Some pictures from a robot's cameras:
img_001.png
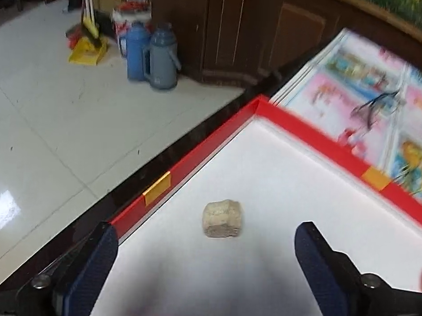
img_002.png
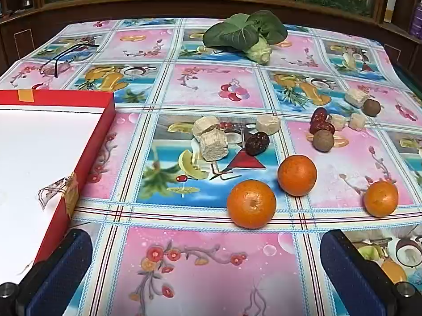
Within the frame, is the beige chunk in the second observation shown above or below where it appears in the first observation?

Above.

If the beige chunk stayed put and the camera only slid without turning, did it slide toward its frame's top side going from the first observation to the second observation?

No.

